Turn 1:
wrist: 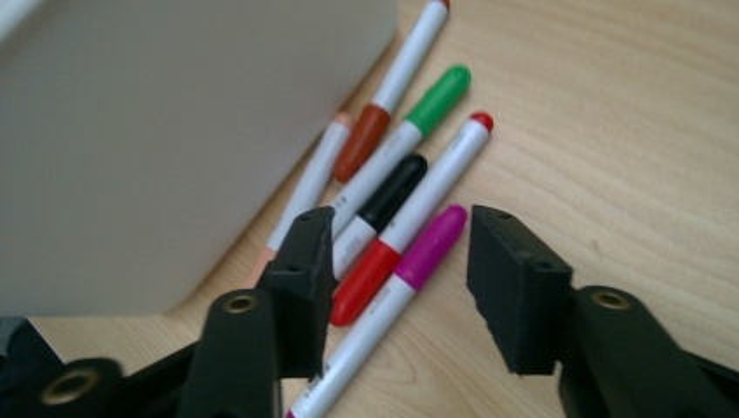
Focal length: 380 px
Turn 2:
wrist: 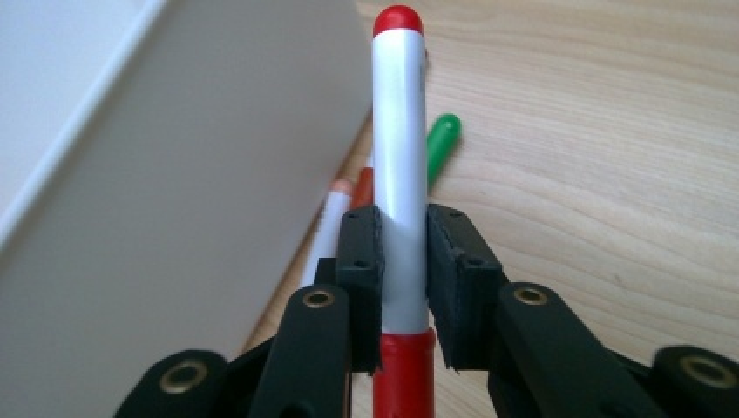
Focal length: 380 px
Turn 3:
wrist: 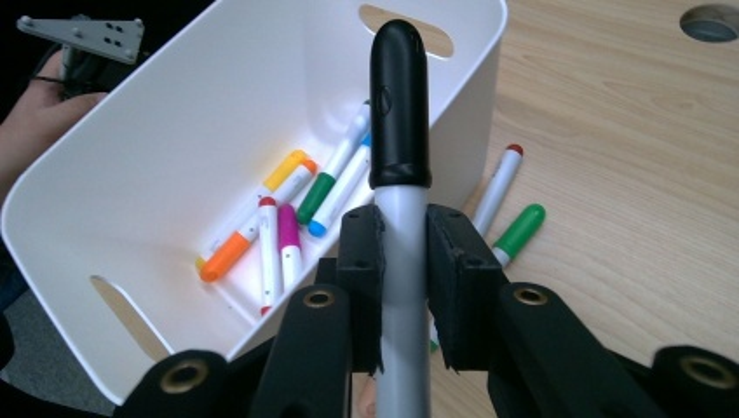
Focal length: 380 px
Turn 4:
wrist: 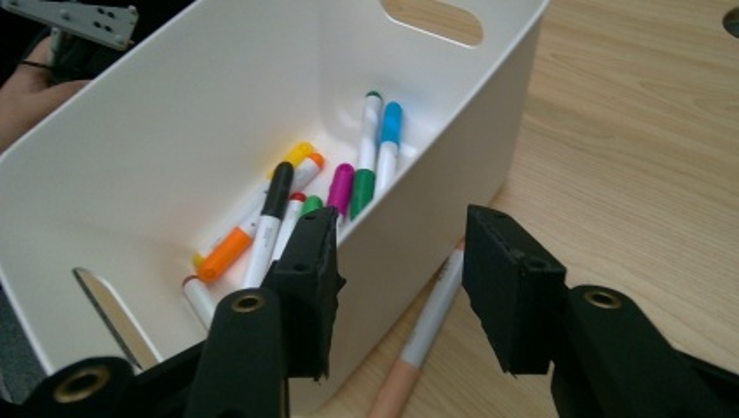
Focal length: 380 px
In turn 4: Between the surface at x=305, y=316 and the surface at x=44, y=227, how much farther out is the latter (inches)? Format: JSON {"answer_in": 5.0}
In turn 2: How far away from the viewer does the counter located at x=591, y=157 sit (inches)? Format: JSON {"answer_in": 7.8}
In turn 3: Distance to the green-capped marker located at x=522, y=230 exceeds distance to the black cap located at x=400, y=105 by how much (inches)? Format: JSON {"answer_in": 6.5}
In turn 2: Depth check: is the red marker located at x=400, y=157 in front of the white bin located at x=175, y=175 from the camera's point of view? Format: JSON {"answer": true}
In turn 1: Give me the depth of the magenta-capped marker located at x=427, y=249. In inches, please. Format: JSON {"answer_in": 7.2}
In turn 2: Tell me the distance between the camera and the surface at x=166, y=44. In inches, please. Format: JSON {"answer_in": 4.0}
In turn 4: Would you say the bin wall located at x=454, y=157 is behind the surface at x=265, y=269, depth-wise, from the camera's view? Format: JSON {"answer": false}
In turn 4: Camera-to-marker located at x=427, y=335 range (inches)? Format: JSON {"answer_in": 9.2}
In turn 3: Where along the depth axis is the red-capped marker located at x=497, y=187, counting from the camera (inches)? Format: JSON {"answer_in": 11.4}
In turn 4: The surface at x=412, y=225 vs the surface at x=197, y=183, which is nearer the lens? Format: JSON {"answer": "surface at x=412, y=225"}
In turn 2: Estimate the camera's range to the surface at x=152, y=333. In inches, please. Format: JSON {"answer_in": 5.6}
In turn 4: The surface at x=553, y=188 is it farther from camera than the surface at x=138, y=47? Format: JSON {"answer": true}
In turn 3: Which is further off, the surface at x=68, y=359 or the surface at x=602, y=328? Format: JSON {"answer": "surface at x=68, y=359"}
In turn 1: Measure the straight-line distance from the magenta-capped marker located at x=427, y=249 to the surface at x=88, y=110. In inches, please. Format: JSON {"answer_in": 5.6}
